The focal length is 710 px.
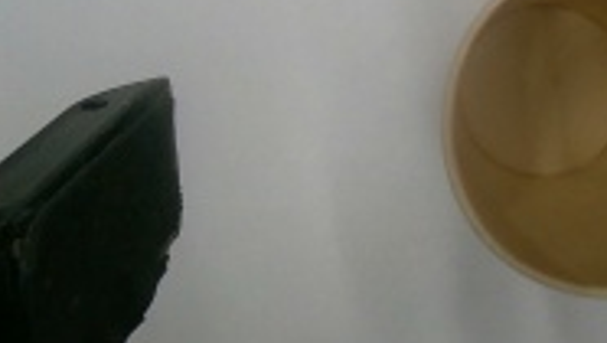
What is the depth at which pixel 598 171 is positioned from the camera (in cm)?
20.6

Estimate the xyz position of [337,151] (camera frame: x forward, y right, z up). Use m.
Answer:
(0.230, 0.012, 0.007)

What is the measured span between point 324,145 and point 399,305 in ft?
0.19

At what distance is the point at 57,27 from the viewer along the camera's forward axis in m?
0.23

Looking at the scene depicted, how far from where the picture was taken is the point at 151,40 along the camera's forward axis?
231mm

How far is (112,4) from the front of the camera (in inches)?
9.07

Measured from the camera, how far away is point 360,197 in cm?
23.2

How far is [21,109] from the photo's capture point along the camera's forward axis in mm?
241

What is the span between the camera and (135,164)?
76 millimetres

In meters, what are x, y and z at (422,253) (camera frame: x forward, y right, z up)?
(0.233, 0.039, -0.026)

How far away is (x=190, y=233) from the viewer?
0.24 m

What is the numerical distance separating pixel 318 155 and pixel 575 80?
0.280 feet

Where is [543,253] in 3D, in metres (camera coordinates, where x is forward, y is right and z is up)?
(0.155, 0.054, -0.018)

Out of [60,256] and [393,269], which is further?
[393,269]

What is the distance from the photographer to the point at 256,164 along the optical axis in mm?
234

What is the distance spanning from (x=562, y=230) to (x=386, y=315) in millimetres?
80

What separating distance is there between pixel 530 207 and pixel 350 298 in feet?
0.24

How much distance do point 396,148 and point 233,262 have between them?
0.07 m

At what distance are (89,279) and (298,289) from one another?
17.4cm

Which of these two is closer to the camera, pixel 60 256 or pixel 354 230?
pixel 60 256
